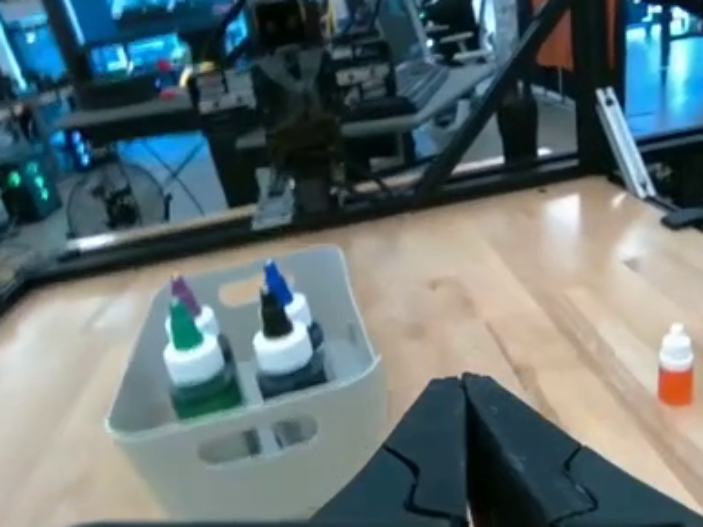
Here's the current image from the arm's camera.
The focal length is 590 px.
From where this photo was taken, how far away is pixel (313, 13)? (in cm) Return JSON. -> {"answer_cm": 54.2}
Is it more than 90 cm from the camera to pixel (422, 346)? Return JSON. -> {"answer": false}
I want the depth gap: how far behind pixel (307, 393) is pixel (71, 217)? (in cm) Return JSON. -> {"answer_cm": 313.6}
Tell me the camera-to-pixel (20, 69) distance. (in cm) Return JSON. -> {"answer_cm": 471.8}
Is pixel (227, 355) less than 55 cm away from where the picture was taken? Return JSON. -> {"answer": true}
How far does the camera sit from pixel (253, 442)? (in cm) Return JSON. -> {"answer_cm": 29.4}
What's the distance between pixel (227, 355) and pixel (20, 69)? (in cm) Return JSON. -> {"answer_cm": 523.0}
